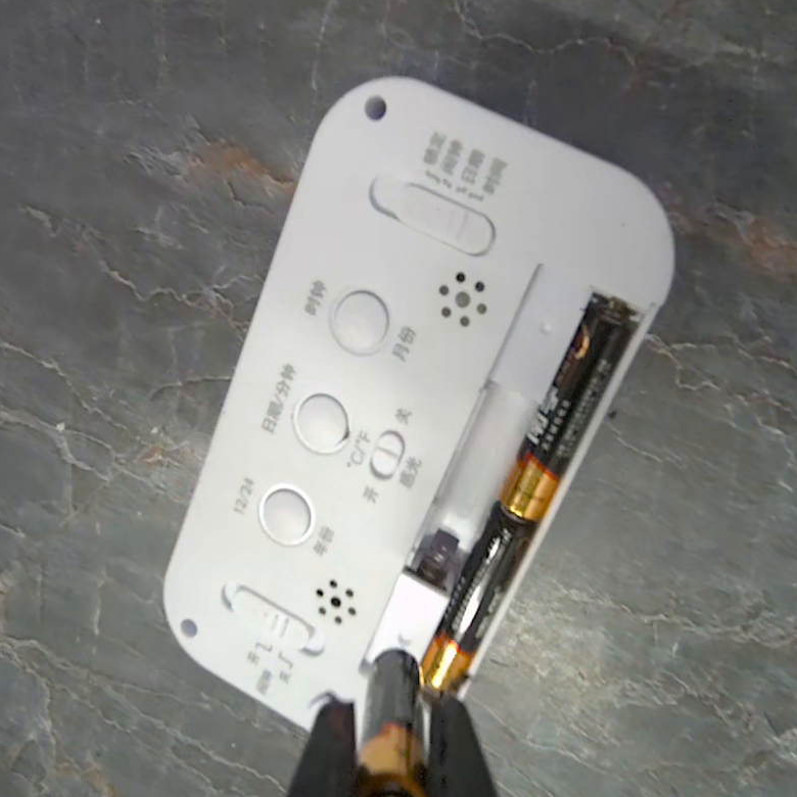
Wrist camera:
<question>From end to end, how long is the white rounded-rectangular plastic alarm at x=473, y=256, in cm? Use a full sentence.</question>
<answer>In the real world, the longest dimension of the white rounded-rectangular plastic alarm at x=473, y=256 is about 13.3cm.</answer>
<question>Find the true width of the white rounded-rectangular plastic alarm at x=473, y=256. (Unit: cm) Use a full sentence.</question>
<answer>A grasp on the white rounded-rectangular plastic alarm at x=473, y=256 requires a jaw opening of about 7.3cm.</answer>
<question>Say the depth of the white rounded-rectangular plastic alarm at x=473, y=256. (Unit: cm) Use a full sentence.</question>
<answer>The camera is separated from the white rounded-rectangular plastic alarm at x=473, y=256 by 13.5cm.</answer>
